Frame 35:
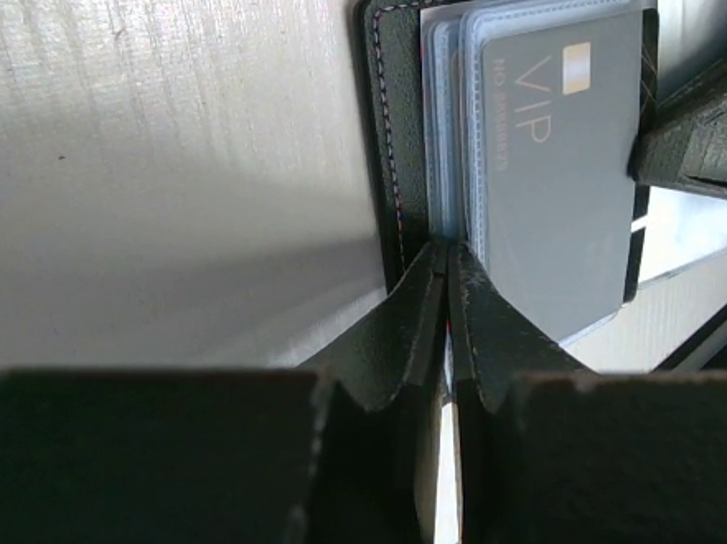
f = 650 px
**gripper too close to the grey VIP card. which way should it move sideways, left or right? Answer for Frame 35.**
Left

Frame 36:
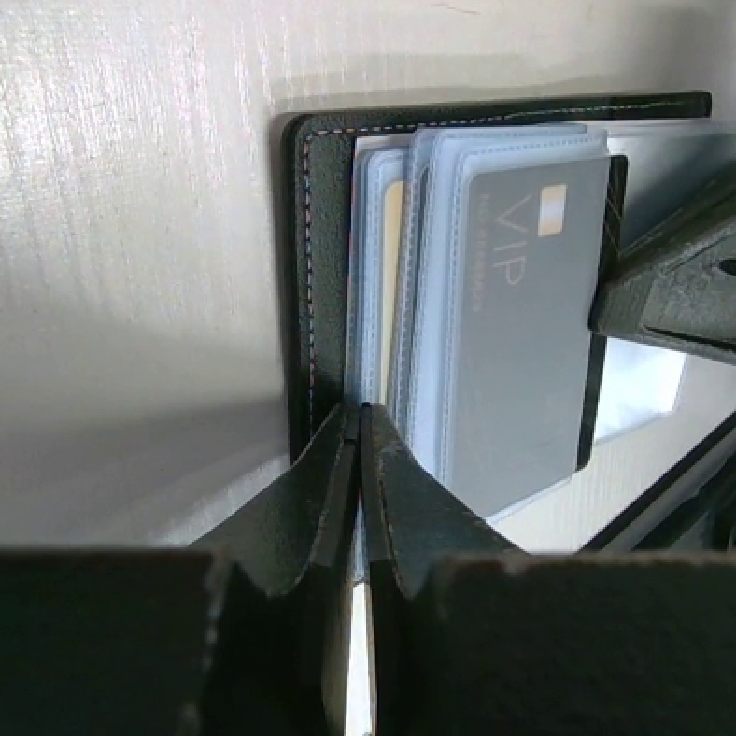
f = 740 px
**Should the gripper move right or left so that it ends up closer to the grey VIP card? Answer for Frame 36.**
Right

